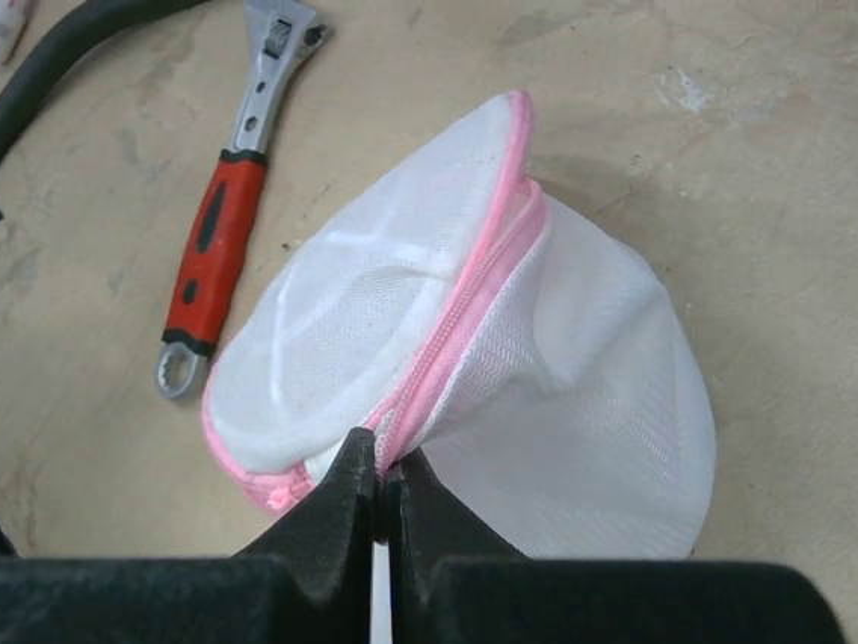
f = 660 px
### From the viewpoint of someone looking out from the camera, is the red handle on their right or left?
left

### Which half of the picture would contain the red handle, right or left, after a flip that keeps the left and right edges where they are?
left

